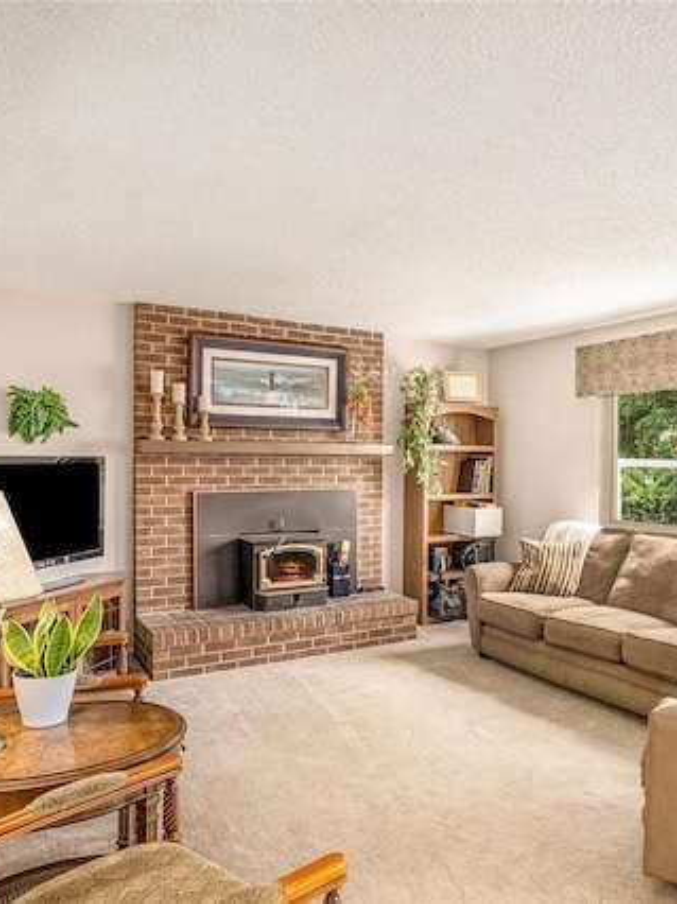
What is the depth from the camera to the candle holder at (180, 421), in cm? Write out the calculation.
Opposite edges: (178, 402), (179, 441)
Physical size across the line of sight ≈ 26.6 cm
Size in pixels = √((179 - 178)² + (441 - 402)²) = 39 px
Focal length ≈ 720 px
Depth = focal length · physical size / size in pixels = 720 · 26.6 / 39 = 491.1 cm
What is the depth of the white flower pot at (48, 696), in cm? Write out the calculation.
Opposite edges: (12, 681), (75, 681)
Physical size across the line of sight ≈ 17.3 cm
Size in pixels = 75 - 12 = 63 px
Depth = focal length · physical size / size in pixels = 720 · 17.3 / 63 = 197.7 cm
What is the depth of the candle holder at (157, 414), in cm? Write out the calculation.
Opposite edges: (156, 394), (156, 440)
Physical size across the line of sight ≈ 30.9 cm
Size in pixels = 440 - 394 = 46 px
Depth = focal length · physical size / size in pixels = 720 · 30.9 / 46 = 483.7 cm
